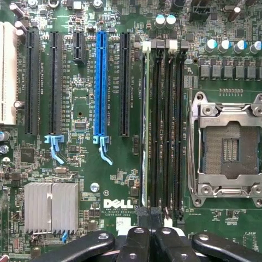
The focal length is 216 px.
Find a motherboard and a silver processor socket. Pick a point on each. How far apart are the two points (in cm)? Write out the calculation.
Motherboard: pixel (81, 103), depth ≈ 19.2 cm
Silver processor socket: pixel (230, 148), depth ≈ 19.1 cm
Difference in the image plane ≈ 13.9 cm
Depth difference = 19.2 - 19.1 = 0.1 cm
Straight-line distance = sqrt(difference in the image plane^2 + depth difference^2) = sqrt(13.9^2 + 0.1^2) = 13.9 cm
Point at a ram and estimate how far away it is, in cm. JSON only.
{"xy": [145, 125], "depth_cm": 18.5}
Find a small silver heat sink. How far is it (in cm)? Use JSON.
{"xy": [51, 207], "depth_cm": 18.4}
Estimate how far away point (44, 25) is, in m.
0.19
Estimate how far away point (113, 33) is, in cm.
19.2
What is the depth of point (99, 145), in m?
0.19
